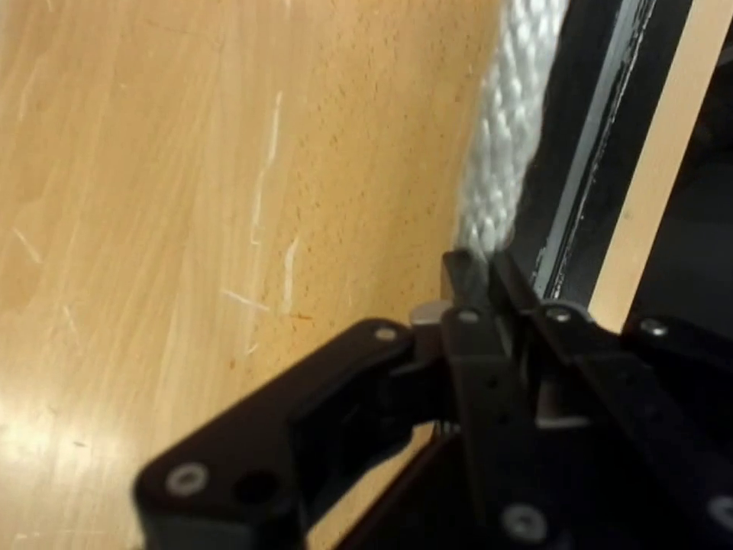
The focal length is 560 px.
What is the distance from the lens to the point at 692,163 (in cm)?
144.2

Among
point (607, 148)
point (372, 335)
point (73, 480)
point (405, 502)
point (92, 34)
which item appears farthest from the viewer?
point (73, 480)

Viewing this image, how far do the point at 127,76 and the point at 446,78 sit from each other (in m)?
0.16

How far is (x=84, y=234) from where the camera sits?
0.28m

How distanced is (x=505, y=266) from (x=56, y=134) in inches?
8.50

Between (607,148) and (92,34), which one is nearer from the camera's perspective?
(92,34)

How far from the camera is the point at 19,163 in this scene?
0.853 feet

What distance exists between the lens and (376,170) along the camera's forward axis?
0.31 meters

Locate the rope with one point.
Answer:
(511, 114)

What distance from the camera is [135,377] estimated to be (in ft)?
0.98

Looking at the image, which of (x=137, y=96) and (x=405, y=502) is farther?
(x=137, y=96)

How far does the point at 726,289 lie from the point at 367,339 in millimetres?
1161

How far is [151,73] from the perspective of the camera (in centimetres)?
26.5

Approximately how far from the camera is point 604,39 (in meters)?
0.26

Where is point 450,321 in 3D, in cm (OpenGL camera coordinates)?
(1.8, -1.0, -11.9)

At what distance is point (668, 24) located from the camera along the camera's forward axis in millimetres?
269

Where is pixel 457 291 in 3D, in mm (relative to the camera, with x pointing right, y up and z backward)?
(23, -4, -142)

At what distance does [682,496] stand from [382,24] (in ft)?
0.89
